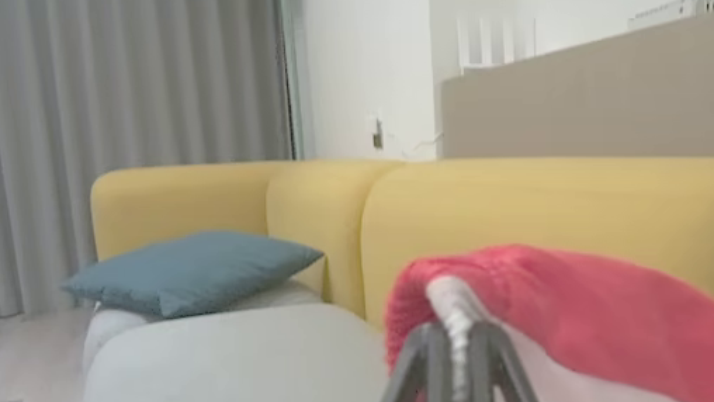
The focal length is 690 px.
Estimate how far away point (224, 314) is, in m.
1.506
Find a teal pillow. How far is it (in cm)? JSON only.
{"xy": [196, 273], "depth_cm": 160.9}
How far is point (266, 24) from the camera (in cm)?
347.6
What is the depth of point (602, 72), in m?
1.242
